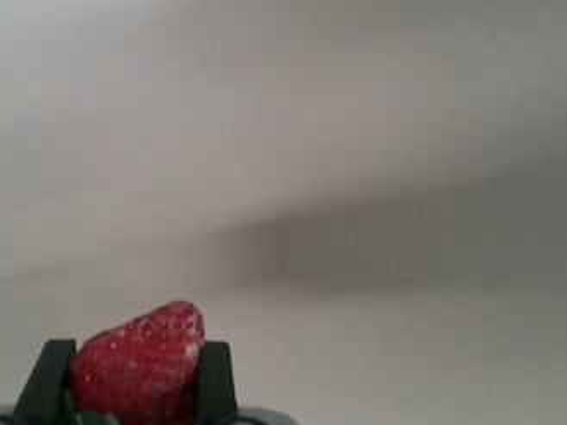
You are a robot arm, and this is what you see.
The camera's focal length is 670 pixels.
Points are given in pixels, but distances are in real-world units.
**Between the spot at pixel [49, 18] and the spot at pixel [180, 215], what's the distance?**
3in

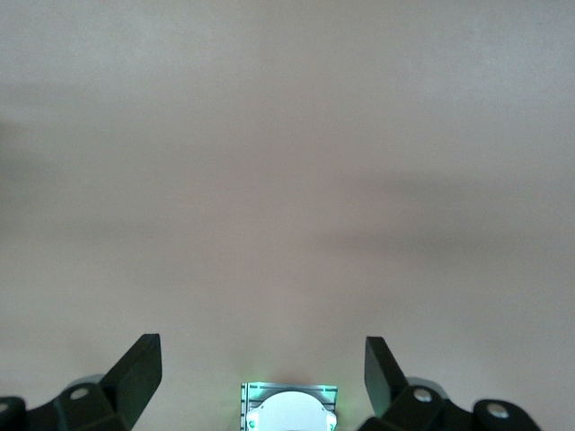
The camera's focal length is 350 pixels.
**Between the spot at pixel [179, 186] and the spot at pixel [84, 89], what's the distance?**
8in

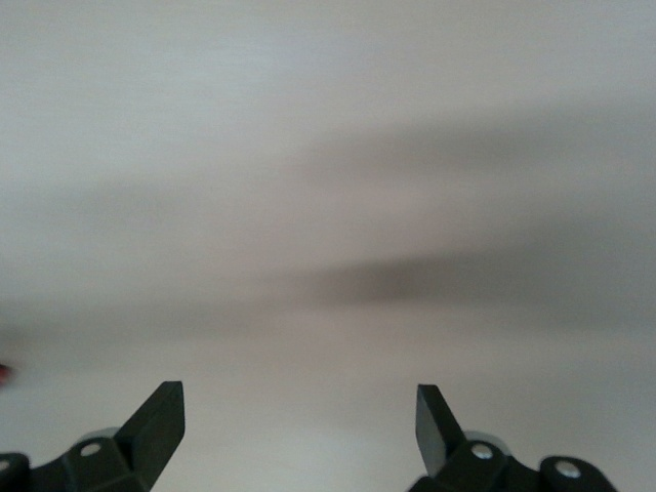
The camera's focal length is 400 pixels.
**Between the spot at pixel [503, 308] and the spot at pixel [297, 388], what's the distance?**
7in

